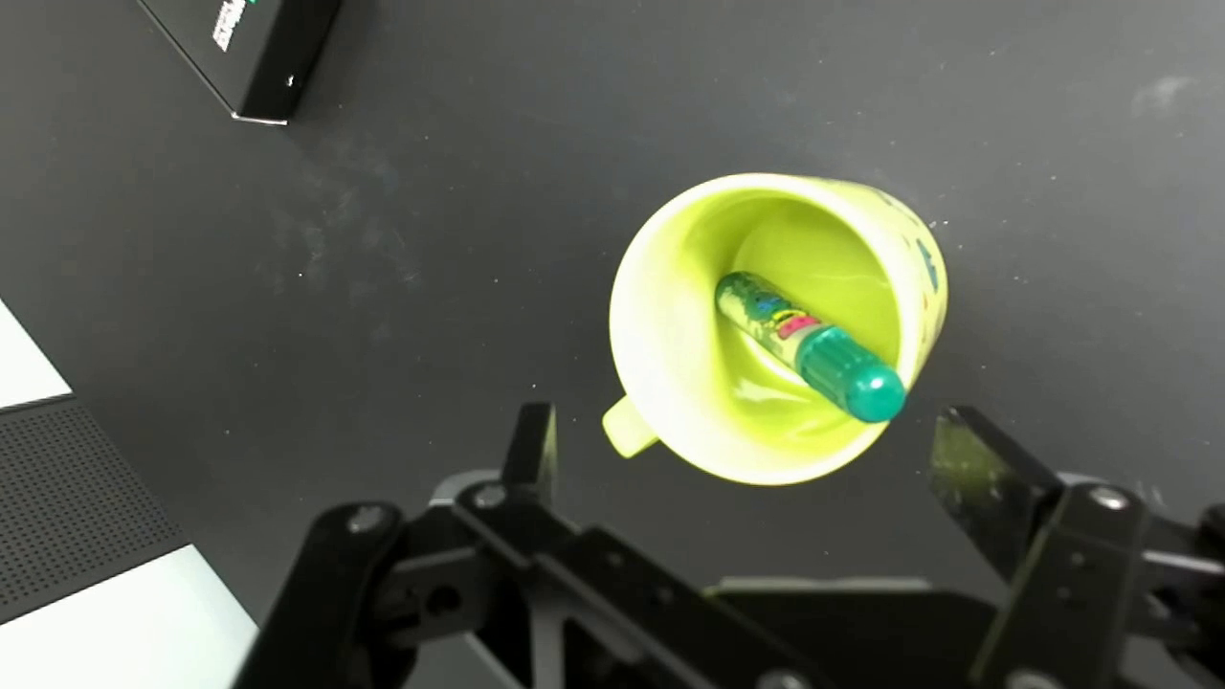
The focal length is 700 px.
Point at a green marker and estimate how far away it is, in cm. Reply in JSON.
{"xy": [804, 345], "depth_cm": 19.2}
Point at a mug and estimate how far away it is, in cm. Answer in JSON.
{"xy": [660, 325], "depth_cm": 23.0}
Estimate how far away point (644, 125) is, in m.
0.30
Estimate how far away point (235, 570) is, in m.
0.55
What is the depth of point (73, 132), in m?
0.53
